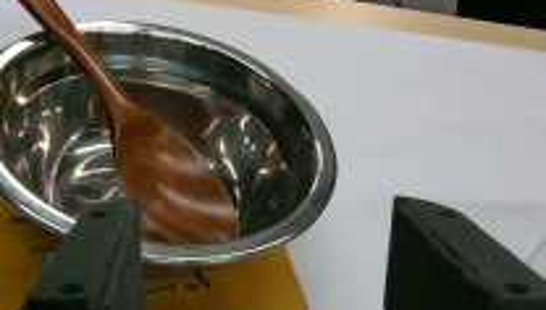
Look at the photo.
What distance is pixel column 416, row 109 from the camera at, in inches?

Depth: 14.9 inches.

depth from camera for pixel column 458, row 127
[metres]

0.376 metres, roughly.

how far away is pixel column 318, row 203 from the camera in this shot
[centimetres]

20.4 centimetres from the camera.

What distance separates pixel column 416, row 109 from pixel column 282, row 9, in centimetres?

Looks like 15.9 centimetres.

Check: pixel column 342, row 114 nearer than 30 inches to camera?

yes

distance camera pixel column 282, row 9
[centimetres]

Estimated at 47.9 centimetres.

